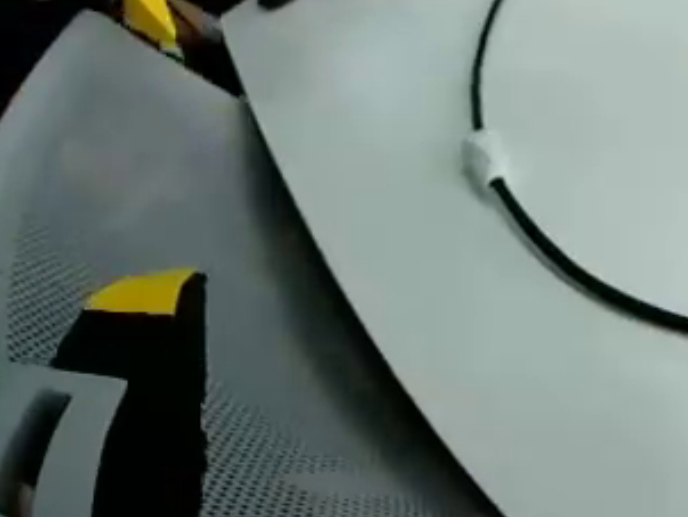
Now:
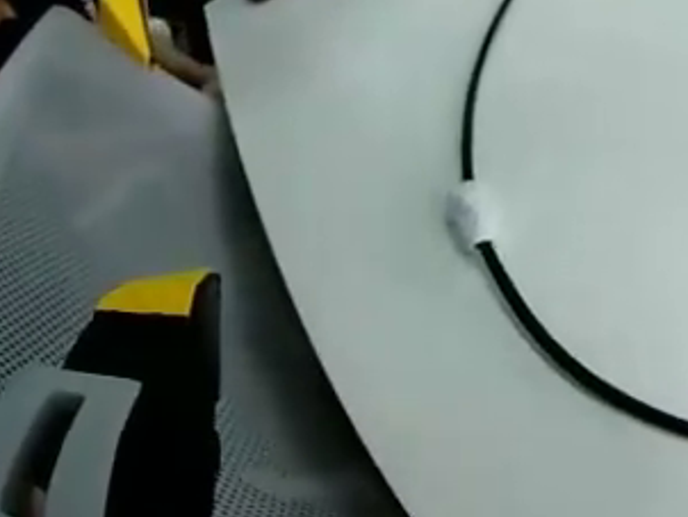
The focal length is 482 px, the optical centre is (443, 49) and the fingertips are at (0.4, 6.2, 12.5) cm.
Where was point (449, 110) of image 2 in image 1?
[457, 89]
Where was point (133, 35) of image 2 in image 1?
[161, 22]
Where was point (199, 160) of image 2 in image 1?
[228, 150]
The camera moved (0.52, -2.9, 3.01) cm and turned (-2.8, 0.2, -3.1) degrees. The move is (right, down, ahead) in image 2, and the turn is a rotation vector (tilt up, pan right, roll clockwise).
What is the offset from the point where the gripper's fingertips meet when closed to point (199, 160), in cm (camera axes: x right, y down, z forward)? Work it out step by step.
In image 1: (228, 150)
Lens distortion: too large to triangulate
Estimated depth: about 31.6 cm
Right of the camera: about -18.0 cm
Down from the camera: about 8.2 cm
Offset = (right, down, depth) - fingertips = (-18.0, 8.2, 31.6) - (0.4, 6.2, 12.5) = (-18.4, 2.0, 19.1) cm
If I closed now, would that point be between the fingertips? no
